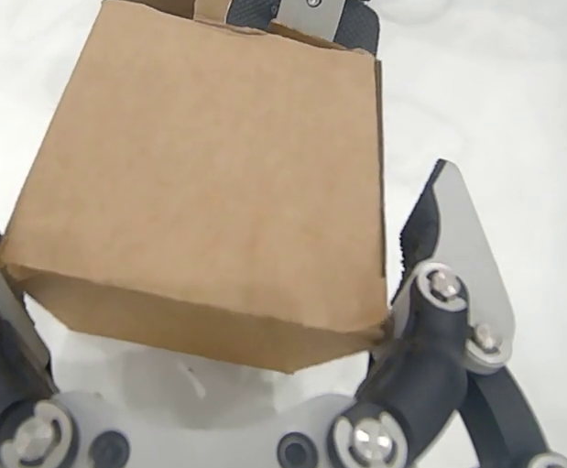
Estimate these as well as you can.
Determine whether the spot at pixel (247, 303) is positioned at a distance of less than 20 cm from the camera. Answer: yes
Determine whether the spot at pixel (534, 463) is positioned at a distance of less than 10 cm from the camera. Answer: yes
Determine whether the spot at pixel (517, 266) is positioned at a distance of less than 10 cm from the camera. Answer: no
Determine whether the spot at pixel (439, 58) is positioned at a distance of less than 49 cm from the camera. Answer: yes
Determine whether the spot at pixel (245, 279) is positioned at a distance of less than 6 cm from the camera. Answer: no
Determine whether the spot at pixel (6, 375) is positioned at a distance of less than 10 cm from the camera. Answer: yes
